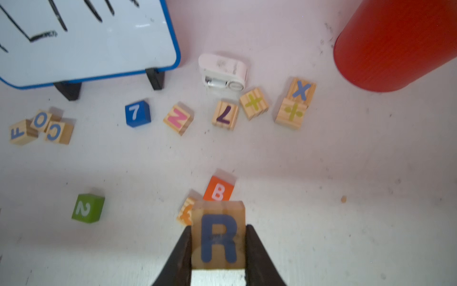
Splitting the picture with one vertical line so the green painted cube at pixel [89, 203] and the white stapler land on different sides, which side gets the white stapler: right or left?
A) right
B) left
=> A
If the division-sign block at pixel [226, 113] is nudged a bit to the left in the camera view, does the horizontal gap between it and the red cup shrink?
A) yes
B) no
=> B
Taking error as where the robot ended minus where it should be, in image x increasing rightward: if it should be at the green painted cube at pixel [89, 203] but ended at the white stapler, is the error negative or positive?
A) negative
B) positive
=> B
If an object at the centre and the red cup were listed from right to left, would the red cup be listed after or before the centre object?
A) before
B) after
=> A
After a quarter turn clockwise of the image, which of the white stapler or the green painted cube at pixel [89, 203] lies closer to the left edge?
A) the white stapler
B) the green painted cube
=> B
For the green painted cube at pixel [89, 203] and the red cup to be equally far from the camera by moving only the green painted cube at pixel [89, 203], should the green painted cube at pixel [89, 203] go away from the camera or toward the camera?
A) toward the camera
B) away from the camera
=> A
